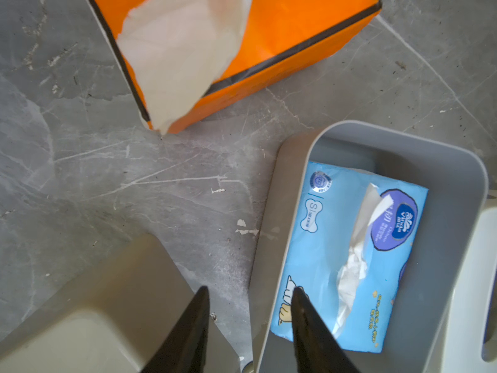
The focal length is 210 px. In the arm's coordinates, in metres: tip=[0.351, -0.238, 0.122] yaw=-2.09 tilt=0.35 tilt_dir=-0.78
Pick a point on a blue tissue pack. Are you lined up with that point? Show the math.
Blue tissue pack: at (333, 191)
Going straight down, the gripper lands at: (236, 219)
Offset right in the picture ~ 0.069 m
Offset up in the picture ~ 0.037 m
Picture right, in the arm's axes = (cos(yaw), sin(yaw)) = (cos(-2.09), sin(-2.09)) = (-0.496, -0.868)
Picture up, in the arm's axes = (-sin(yaw), cos(yaw)) = (0.868, -0.496)
Move = offset right * picture right + offset up * picture up = 0.069 * (-0.496, -0.868) + 0.037 * (0.868, -0.496) = (-0.002, -0.078) m
New position = tip + move = (0.351, -0.238) + (-0.002, -0.078) = (0.349, -0.316) m
Distance to move = sqrt((-0.002)**2 + (-0.078)**2) = 0.078 m
Lined up (within 0.02 m)? 0.078 >= 0.02, so no
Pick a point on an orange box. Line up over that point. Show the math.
Orange box: at (296, 31)
Going straight down, the gripper lands at: (236, 219)
Offset right in the picture ~ 0.031 m
Offset up in the picture ~ 0.125 m
Picture right, in the arm's axes = (cos(yaw), sin(yaw)) = (cos(-2.09), sin(-2.09)) = (-0.496, -0.868)
Picture up, in the arm's axes = (-sin(yaw), cos(yaw)) = (0.868, -0.496)
Move = offset right * picture right + offset up * picture up = 0.031 * (-0.496, -0.868) + 0.125 * (0.868, -0.496) = (0.093, -0.089) m
New position = tip + move = (0.351, -0.238) + (0.093, -0.089) = (0.444, -0.327) m
Distance to move = sqrt(0.093**2 + (-0.089)**2) = 0.129 m
Lined up already (within 0.02 m)? 0.129 >= 0.02, so no
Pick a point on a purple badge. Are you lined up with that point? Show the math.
Purple badge: at (393, 224)
Going straight down, the gripper lands at: (236, 219)
Offset right in the picture ~ 0.116 m
Offset up in the picture ~ 0.012 m, after correcting for the viewing angle (in raw pixels, the point is below the landing spot)
Picture right, in the arm's axes = (cos(yaw), sin(yaw)) = (cos(-2.09), sin(-2.09)) = (-0.496, -0.868)
Picture up, in the arm's axes = (-sin(yaw), cos(yaw)) = (0.868, -0.496)
Move = offset right * picture right + offset up * picture up = 0.116 * (-0.496, -0.868) + 0.012 * (0.868, -0.496) = (-0.047, -0.107) m
New position = tip + move = (0.351, -0.238) + (-0.047, -0.107) = (0.304, -0.345) m
Distance to move = sqrt((-0.047)**2 + (-0.107)**2) = 0.117 m
Lined up (within 0.02 m)? 0.117 >= 0.02, so no
